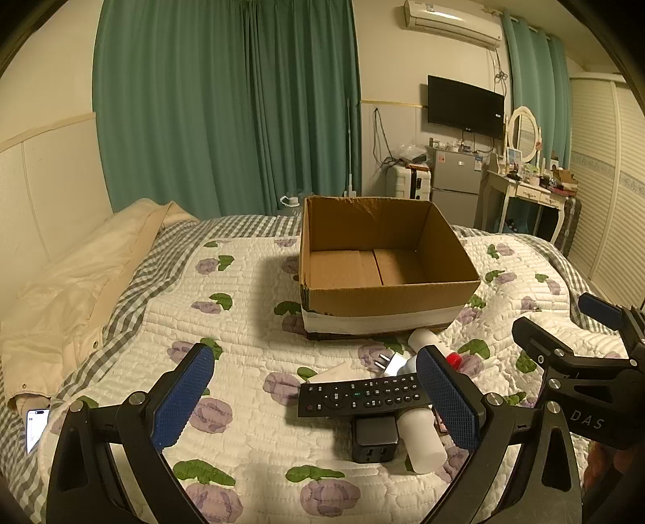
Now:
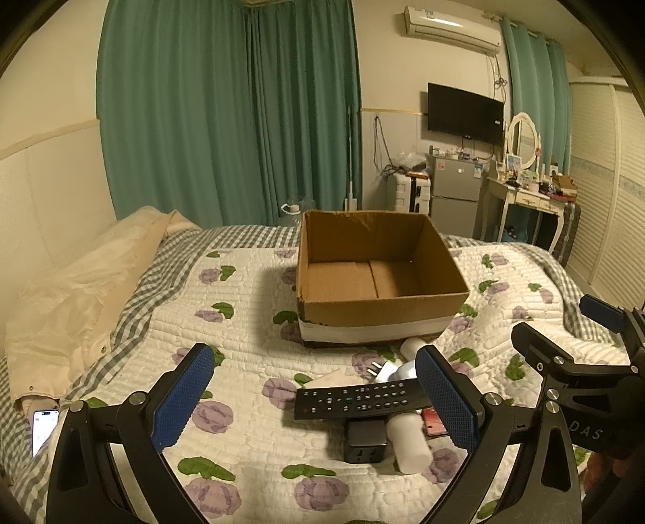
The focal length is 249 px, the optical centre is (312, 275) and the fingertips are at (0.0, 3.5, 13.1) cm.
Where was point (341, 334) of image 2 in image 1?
[346, 325]
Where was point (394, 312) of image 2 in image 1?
[402, 302]
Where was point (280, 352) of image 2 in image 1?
[282, 344]
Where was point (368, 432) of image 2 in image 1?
[377, 430]
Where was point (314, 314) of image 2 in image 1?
[318, 303]
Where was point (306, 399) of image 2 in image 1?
[310, 395]
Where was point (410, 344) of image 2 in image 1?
[418, 335]
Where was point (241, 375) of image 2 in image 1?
[240, 370]
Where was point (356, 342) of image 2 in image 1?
[362, 333]
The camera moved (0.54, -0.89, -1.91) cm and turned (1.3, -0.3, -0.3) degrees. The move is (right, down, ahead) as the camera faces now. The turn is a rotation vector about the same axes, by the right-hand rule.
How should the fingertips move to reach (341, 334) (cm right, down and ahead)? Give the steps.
In image 1: (346, 325)
Lens distortion: small
Without the rotation = (346, 325) rotated by (-1.3, 0.3, 0.3) degrees = (347, 331)
Parallax in x = 347 - 341 = 6 px, too small to triangulate
Estimated depth ≈ 30.6 cm
Right of the camera ≈ 3.6 cm
Down from the camera ≈ 7.5 cm
Offset = (right, down, depth) - fingertips = (3.6, 7.5, 30.6) - (0.0, 3.5, 13.1) = (3.6, 4.0, 17.5) cm
If I closed now, would that point be between the fingertips? no
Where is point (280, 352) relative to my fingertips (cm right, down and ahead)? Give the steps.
In image 1: (282, 344)
Lens distortion: small
Without the rotation = (282, 344) rotated by (-1.3, 0.3, 0.3) degrees = (283, 350)
Parallax in x = 283 - 280 = 3 px, too small to triangulate
Estimated depth ≈ 32.0 cm
Right of the camera ≈ -4.3 cm
Down from the camera ≈ 10.2 cm
Offset = (right, down, depth) - fingertips = (-4.3, 10.2, 32.0) - (0.0, 3.5, 13.1) = (-4.3, 6.7, 18.9) cm
If I closed now, would that point be between the fingertips? no
